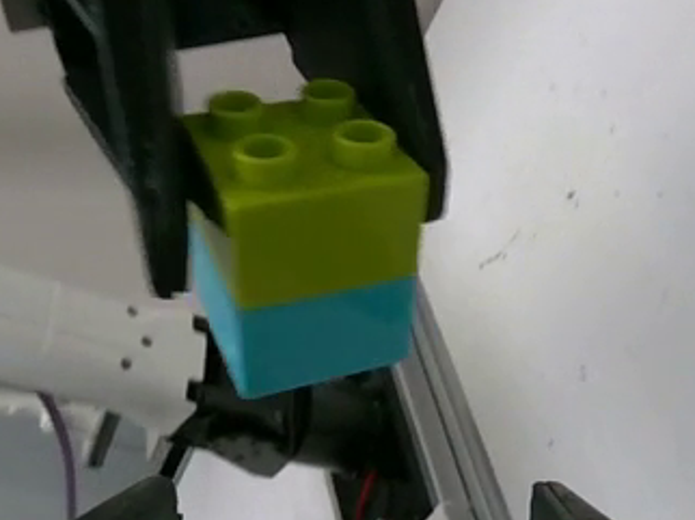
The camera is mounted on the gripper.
I'm curious how wide the lime green brick at [318, 188] is.
A. 3.1 cm
B. 1.5 cm
C. 0.7 cm
D. 0.4 cm
Answer: A
Find the distance between the lime green brick at [318, 188] and the camera.
A. 12.5 cm
B. 26.8 cm
Answer: A
